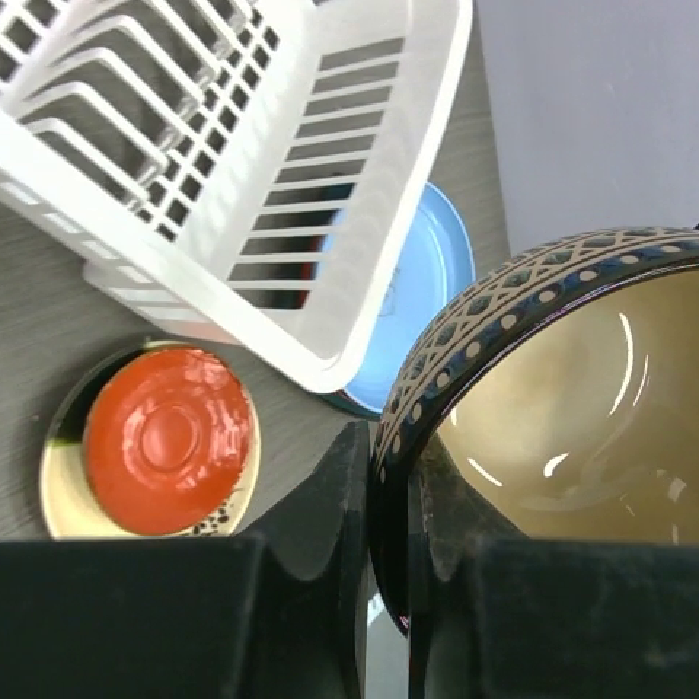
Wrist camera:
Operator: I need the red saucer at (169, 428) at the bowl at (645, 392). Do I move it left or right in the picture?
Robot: right
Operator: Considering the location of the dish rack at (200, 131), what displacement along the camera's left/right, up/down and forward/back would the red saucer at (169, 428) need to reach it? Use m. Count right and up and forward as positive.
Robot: (0.013, 0.192, 0.018)
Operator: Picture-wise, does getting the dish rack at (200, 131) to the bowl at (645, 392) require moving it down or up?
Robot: down
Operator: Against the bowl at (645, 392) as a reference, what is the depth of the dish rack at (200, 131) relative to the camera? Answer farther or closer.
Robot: farther
